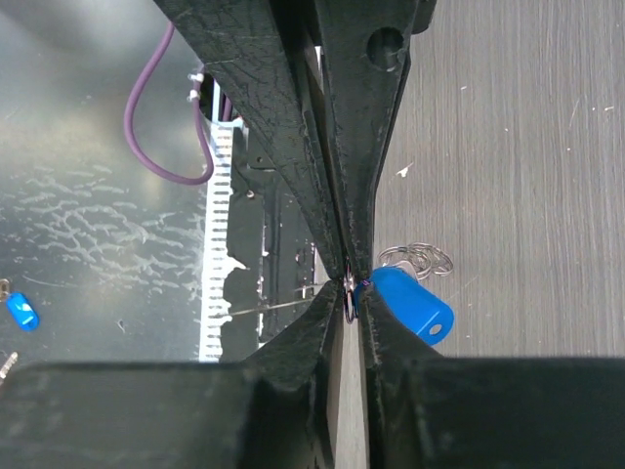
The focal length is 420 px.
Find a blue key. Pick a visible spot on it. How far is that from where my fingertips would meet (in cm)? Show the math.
Where the fingertips would meet: pixel (349, 291), depth ≈ 14.9 cm
Blue key: pixel (22, 312), depth ≈ 48.9 cm
Ahead = object depth - fingertip depth = 48.9 - 14.9 = 34.0 cm
Right of the fingertips ≈ -38.9 cm
Down from the fingertips ≈ 6.7 cm
Straight-line distance = √(ahead² + right² + down²) = √(34.0² + (-38.9)² + 6.7²) = 52.1 cm
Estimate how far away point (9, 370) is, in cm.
48.6
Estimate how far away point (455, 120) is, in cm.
48.8
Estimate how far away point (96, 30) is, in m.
0.518
